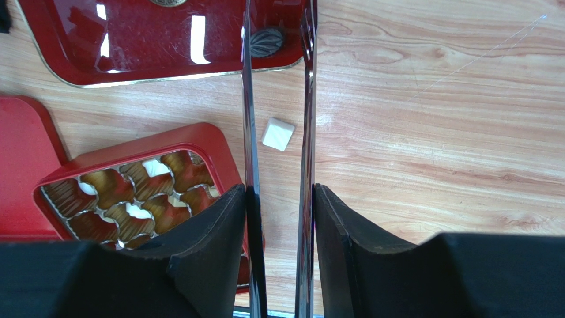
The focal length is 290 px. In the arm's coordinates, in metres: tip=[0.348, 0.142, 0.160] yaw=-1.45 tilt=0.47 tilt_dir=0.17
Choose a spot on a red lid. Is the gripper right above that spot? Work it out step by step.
Red lid: pixel (32, 156)
Spot straight below the gripper: (283, 115)
Offset right in the image ≈ -0.282 m
Offset up in the image ≈ -0.044 m
Image right, in the arm's axes = (cos(yaw), sin(yaw)) = (cos(-1.45), sin(-1.45)) = (0.121, -0.993)
Image up, in the arm's axes = (-sin(yaw), cos(yaw)) = (0.993, 0.121)
Move = offset right × image right + offset up × image up = -0.282 × (0.121, -0.993) + (-0.044) × (0.993, 0.121) = (-0.078, 0.275) m
Target = tip + move = (0.348, 0.142) + (-0.078, 0.275) = (0.270, 0.417) m
Length of the move = √((-0.078)² + 0.275²) = 0.286 m
Lined up (within 0.02 m)? 0.286 ≥ 0.02, so no
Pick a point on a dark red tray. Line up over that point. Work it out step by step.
Dark red tray: pixel (112, 42)
Spot straight below the gripper: (283, 115)
Offset right in the image ≈ -0.155 m
Offset up in the image ≈ 0.071 m
Image right, in the arm's axes = (cos(yaw), sin(yaw)) = (cos(-1.45), sin(-1.45)) = (0.121, -0.993)
Image up, in the arm's axes = (-sin(yaw), cos(yaw)) = (0.993, 0.121)
Move = offset right × image right + offset up × image up = -0.155 × (0.121, -0.993) + 0.071 × (0.993, 0.121) = (0.052, 0.163) m
Target = tip + move = (0.348, 0.142) + (0.052, 0.163) = (0.400, 0.305) m
Length of the move = √(0.052² + 0.163²) = 0.171 m
Lined up before moving (within 0.02 m)? 0.171 ≥ 0.02, so no
